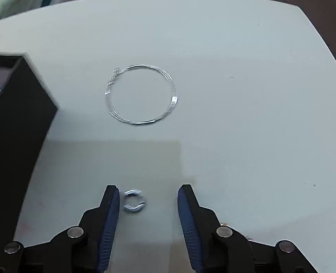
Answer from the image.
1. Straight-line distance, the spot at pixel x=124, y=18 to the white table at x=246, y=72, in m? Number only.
0.129
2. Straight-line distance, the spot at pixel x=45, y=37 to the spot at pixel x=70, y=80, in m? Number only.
0.075
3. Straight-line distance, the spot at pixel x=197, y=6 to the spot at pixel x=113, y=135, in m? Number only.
0.170
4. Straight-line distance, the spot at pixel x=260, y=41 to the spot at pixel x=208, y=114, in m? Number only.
0.107
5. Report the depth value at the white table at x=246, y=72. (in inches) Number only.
6.7
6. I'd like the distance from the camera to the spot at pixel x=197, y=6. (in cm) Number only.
20.3
